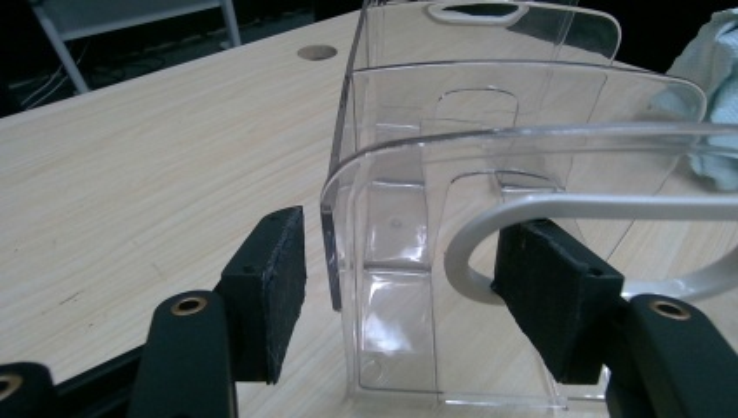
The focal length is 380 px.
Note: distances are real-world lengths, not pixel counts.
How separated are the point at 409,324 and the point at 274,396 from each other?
3.05 inches

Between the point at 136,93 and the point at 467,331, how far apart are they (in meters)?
0.397

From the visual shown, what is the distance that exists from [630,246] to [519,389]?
5.30 inches

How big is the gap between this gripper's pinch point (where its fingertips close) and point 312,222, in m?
0.155

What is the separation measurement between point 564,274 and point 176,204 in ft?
0.874

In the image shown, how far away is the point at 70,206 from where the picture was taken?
0.887 ft

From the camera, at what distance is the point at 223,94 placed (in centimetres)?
38.9

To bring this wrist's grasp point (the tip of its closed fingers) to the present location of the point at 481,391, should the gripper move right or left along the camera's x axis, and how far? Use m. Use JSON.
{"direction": "right", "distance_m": 0.044}

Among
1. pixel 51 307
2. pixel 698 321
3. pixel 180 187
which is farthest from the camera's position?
pixel 180 187

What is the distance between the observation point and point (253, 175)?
296mm

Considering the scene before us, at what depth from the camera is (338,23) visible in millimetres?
543

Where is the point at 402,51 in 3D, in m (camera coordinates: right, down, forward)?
(0.027, -0.120, 0.288)

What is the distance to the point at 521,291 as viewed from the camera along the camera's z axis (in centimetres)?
8.8

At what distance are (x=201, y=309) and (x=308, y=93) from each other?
0.357 metres

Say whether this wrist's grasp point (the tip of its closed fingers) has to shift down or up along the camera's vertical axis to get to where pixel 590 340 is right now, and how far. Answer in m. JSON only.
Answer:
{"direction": "down", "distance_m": 0.019}

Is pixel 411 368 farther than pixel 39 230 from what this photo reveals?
No

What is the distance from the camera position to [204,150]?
1.048ft

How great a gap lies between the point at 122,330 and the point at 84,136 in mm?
221

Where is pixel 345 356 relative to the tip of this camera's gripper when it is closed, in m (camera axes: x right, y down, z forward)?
(-0.022, 0.069, 0.080)

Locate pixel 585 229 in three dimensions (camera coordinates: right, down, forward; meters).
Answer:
(0.149, 0.014, 0.256)

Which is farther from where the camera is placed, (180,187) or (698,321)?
(180,187)

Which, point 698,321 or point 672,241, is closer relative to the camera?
point 698,321

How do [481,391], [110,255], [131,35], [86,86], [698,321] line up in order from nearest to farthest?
[698,321] < [481,391] < [110,255] < [86,86] < [131,35]

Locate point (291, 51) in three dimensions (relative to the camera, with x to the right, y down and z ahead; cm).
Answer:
(-9.5, -19.6, 47.0)

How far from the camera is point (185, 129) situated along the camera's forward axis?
13.49 inches

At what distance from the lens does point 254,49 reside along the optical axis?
473 mm

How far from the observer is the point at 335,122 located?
0.353m
